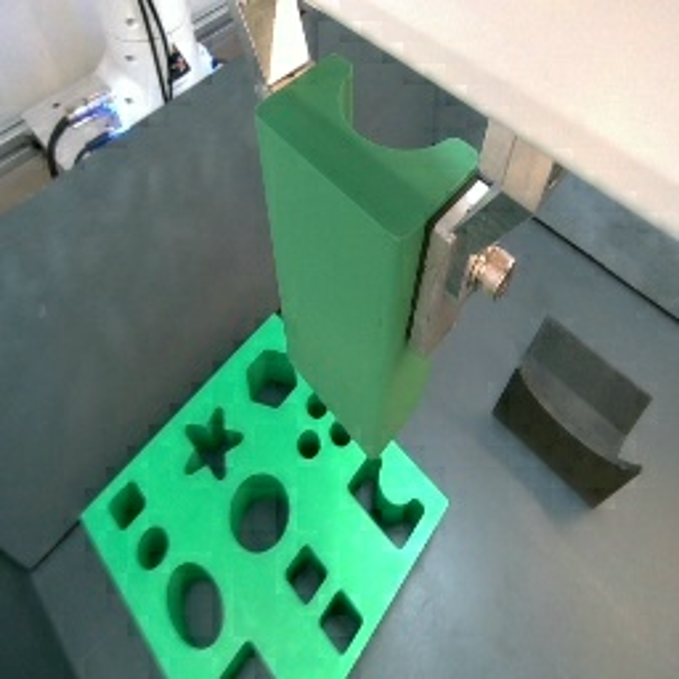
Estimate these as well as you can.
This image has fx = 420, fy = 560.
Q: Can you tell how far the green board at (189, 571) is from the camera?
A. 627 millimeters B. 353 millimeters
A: B. 353 millimeters
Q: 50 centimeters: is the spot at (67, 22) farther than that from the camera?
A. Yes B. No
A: A. Yes
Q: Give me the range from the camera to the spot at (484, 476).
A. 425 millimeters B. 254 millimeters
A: A. 425 millimeters
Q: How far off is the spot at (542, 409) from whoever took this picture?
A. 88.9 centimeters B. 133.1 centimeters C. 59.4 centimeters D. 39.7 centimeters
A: D. 39.7 centimeters
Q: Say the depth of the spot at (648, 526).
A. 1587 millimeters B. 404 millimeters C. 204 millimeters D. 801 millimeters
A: B. 404 millimeters
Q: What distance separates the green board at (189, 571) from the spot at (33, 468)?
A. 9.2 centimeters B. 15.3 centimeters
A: B. 15.3 centimeters
